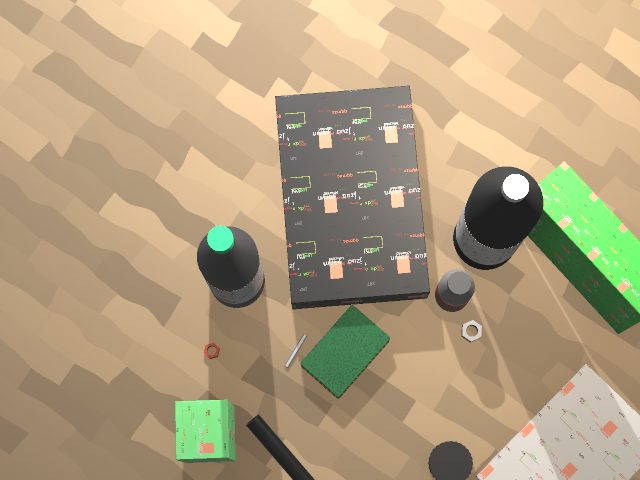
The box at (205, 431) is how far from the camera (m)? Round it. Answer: 1.7
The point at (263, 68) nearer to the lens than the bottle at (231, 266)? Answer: no
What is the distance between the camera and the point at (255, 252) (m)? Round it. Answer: 1.7
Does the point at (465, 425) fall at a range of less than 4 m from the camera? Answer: yes
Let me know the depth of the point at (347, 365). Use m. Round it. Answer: 1.8
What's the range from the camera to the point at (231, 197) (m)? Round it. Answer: 1.9
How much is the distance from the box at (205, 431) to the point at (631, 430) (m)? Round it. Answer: 0.6
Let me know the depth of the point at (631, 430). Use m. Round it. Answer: 1.8
